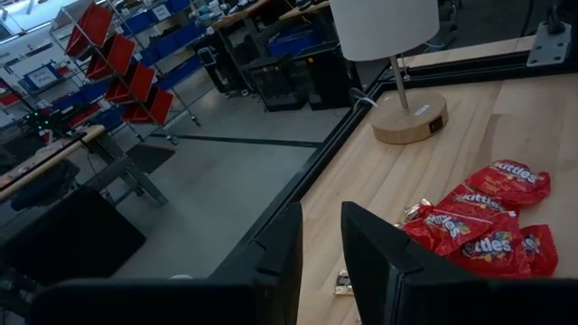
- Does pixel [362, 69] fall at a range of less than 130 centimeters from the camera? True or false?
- False
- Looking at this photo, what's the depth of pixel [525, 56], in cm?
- 55.7 centimeters
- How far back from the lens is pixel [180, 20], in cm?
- 502.9 centimeters
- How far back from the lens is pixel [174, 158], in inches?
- 134.6 inches
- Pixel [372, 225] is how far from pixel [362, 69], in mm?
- 3007 millimeters
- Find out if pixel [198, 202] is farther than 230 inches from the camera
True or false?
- False
